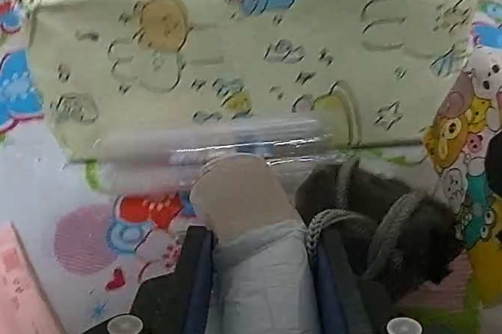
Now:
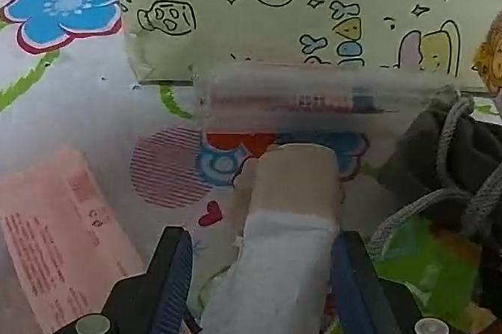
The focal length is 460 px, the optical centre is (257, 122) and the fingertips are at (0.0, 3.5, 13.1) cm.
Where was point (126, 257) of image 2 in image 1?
[40, 317]
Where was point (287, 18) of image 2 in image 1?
[177, 100]
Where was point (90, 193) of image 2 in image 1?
[16, 264]
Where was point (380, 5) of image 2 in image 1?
[263, 78]
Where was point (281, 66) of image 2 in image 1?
[177, 145]
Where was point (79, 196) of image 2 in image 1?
[7, 267]
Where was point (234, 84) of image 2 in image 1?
[136, 163]
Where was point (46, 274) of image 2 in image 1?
out of view
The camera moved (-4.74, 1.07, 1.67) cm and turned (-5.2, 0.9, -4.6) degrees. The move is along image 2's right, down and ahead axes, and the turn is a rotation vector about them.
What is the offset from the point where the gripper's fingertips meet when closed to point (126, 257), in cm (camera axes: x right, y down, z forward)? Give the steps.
Same point in image 1: (40, 317)
Lens distortion: too large to triangulate
Depth by eye ≈ 13.2 cm
Right of the camera ≈ -4.0 cm
Down from the camera ≈ 4.1 cm
Offset = (right, down, depth) − fingertips = (-4.0, 4.1, 13.2) − (0.0, 3.5, 13.1) = (-4.0, 0.6, 0.1) cm
Between the fingers? maybe
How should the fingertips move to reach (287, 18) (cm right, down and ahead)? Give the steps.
Same point in image 1: (177, 100)
Lens distortion: small
With the camera's turn undone = (177, 100) rotated by (5.2, -0.9, 4.6) degrees = (173, 51)
Disparity in x = 173 − 287 = -114 px
Pixels from centre = 173 − 257 = -84 px
Depth = (focal length × move right − pixels from centre × move ahead) ÷ disparity = (460 × (-4.74) − (-84) × 1.67) ÷ (-114) = (-2180.4 − (-140.28)) ÷ (-114) = -2040.12 ÷ (-114) = 17.9 cm
Right of the camera = (x − centre x) × depth ÷ focal length = (287 − 257) × 17.9 ÷ 460 = 1.2 cm
Down from the camera = (y − centre y) × depth ÷ focal length = (18 − 122) × 17.9 ÷ 460 = -4.0 cm
Offset = (right, down, depth) − fingertips = (1.2, -4.0, 17.9) − (0.0, 3.5, 13.1) = (1.2, -7.5, 4.8) cm
Between the fingers? no
